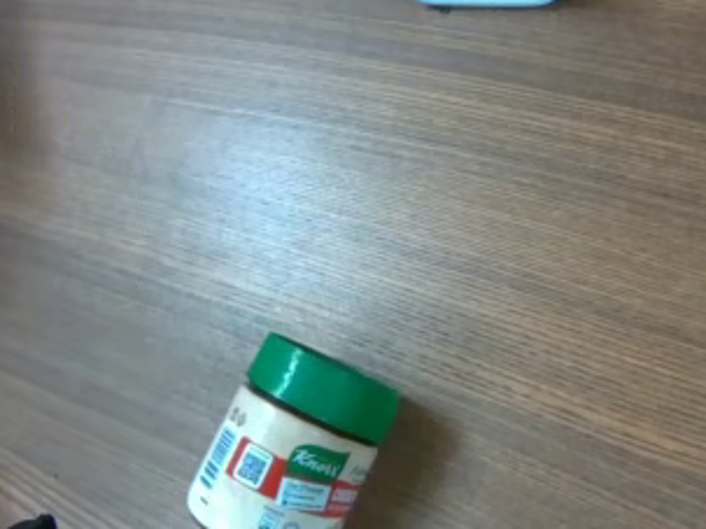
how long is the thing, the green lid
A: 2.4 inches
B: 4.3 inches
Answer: A
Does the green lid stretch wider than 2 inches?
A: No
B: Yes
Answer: A
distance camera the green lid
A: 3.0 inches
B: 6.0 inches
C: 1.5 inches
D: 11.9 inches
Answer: D
